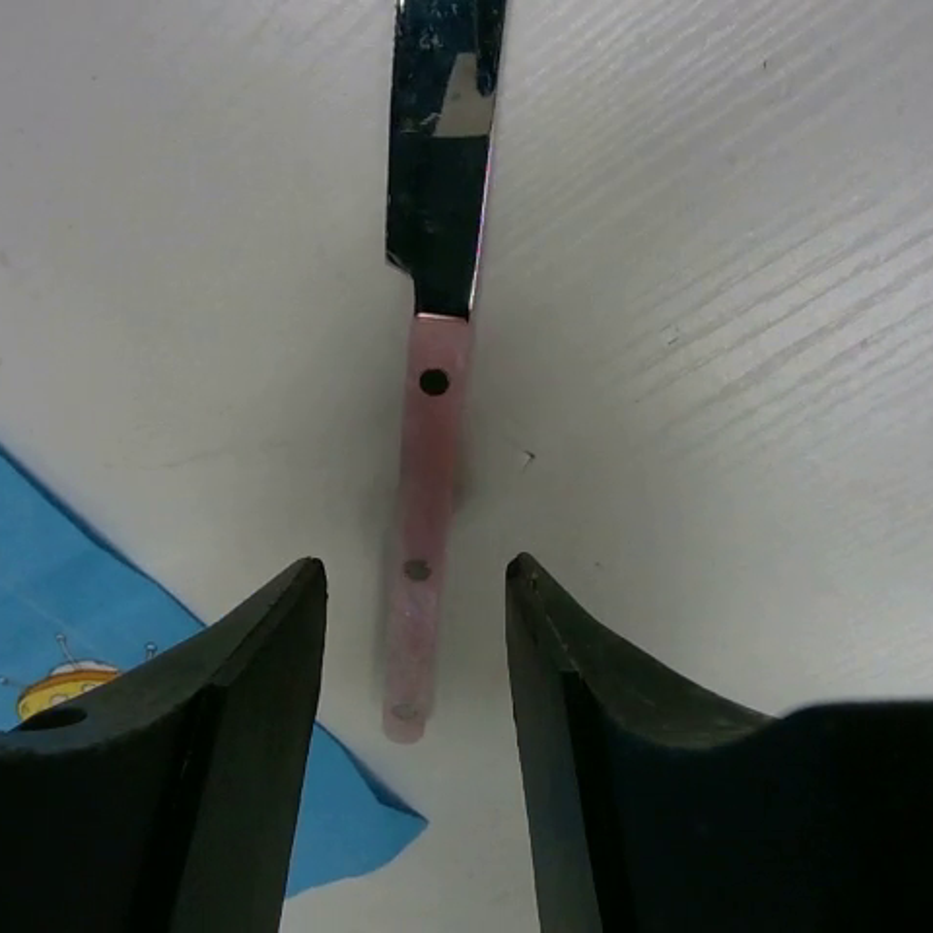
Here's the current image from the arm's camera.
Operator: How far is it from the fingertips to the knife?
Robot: 0.094 m
